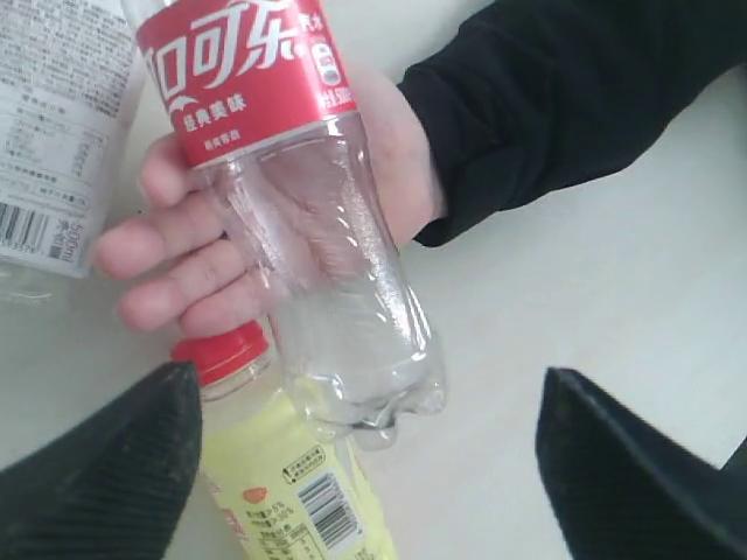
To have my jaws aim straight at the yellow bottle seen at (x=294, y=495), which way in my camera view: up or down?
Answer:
down
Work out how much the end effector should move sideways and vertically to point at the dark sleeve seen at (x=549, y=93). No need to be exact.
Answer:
4 in right and 2 in up
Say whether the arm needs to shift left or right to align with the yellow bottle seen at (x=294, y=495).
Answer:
left
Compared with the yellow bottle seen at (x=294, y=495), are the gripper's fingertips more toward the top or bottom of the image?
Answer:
top
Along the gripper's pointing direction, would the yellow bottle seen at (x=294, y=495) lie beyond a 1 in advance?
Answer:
yes
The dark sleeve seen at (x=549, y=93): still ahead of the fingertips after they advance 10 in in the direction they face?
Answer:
no
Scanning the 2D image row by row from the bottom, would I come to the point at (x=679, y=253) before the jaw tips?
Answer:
no
